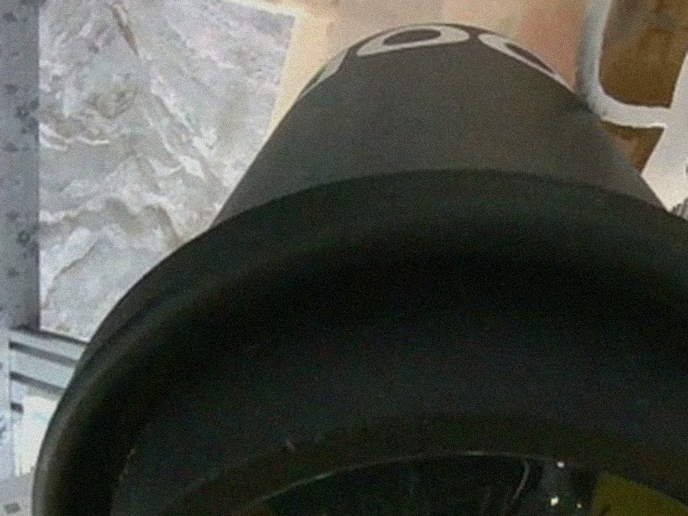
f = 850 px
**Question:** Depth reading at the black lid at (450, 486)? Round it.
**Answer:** Roughly 7 cm

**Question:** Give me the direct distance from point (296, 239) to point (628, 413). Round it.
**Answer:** Roughly 3 cm

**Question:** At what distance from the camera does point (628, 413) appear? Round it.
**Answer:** Roughly 6 cm

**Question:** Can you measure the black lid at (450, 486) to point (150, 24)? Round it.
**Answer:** Roughly 66 cm

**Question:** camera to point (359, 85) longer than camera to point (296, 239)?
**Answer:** Yes

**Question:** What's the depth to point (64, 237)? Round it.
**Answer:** Roughly 77 cm

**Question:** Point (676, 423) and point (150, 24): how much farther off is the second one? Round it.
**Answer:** Roughly 61 cm

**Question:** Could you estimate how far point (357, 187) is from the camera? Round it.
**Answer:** Roughly 7 cm

